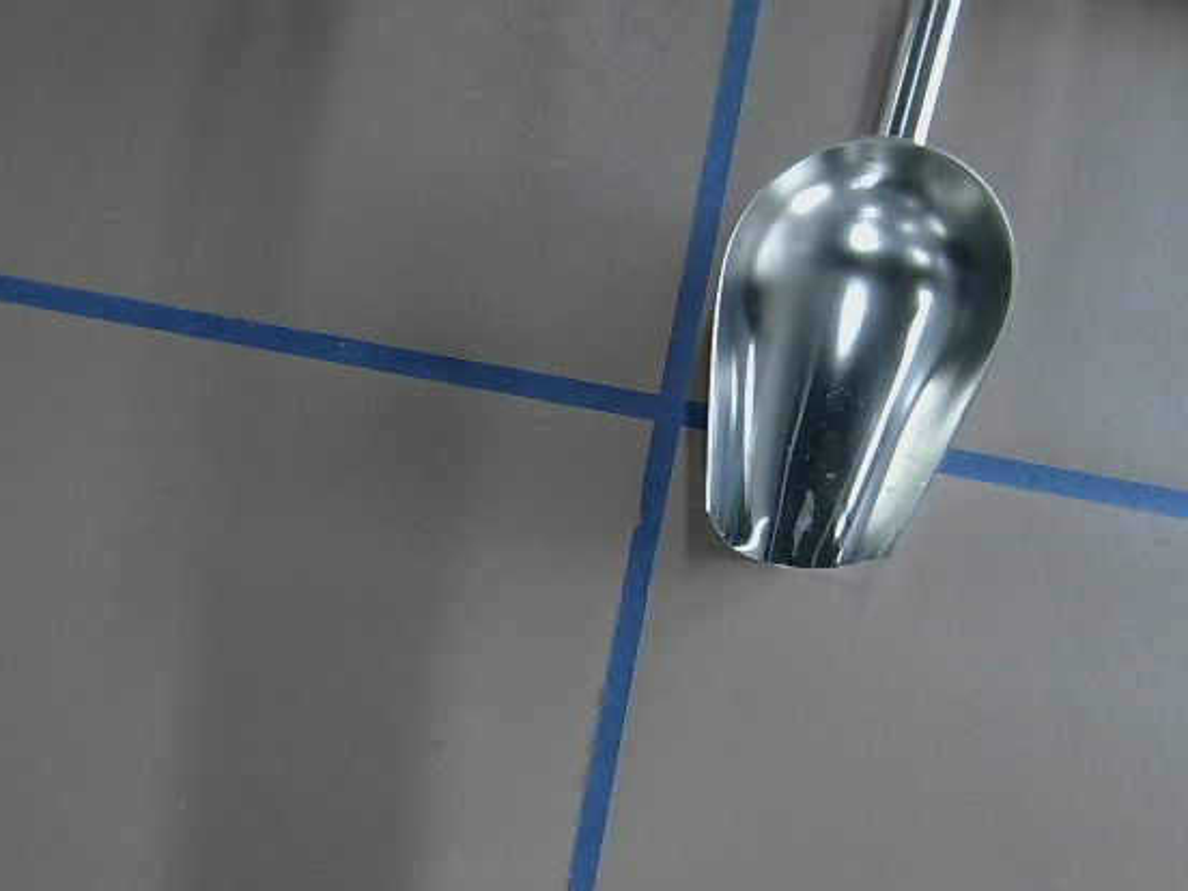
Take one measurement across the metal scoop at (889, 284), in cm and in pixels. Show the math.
Actual size ≈ 9.5 cm
Edges: (720, 272), (1010, 294)
Size in pixels = √((1010 − 720)² + (294 − 272)²) = 291 px
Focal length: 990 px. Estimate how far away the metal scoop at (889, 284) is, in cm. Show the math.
Depth = focal length × actual size ÷ size in pixels = 990 × 9.5 ÷ 291 = 32.3 cm
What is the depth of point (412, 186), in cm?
37.8
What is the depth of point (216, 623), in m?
0.374
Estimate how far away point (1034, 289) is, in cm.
37.0
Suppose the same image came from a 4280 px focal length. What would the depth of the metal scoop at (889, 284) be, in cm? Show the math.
Depth = focal length × actual size ÷ size in pixels = 4280 × 9.5 ÷ 291 = 139.7 cm
